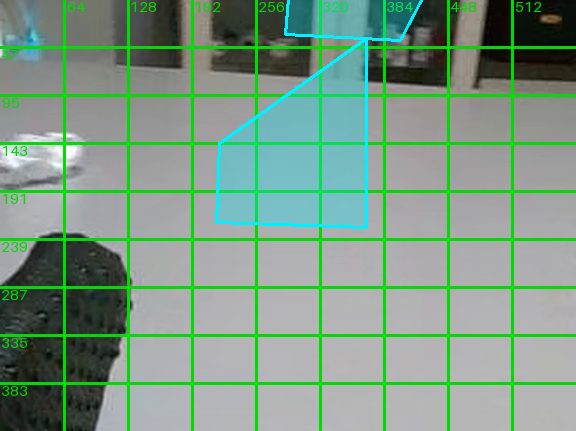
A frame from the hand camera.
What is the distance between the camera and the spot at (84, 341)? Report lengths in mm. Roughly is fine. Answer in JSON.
{"estimate_mm": 87}

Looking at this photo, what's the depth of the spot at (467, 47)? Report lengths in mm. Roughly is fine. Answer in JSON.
{"estimate_mm": 1461}

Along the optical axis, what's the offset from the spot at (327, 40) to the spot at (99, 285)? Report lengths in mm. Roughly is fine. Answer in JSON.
{"estimate_mm": -1332}

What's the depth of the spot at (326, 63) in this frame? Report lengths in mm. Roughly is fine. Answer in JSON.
{"estimate_mm": 1442}

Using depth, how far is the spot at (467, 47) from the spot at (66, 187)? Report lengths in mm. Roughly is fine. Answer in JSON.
{"estimate_mm": 1181}

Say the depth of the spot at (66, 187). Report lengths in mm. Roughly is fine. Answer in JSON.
{"estimate_mm": 455}

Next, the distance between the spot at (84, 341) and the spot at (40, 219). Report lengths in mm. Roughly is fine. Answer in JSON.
{"estimate_mm": 339}

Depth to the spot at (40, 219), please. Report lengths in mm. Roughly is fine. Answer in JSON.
{"estimate_mm": 405}

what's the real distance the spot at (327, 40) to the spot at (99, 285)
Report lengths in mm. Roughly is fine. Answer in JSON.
{"estimate_mm": 1386}

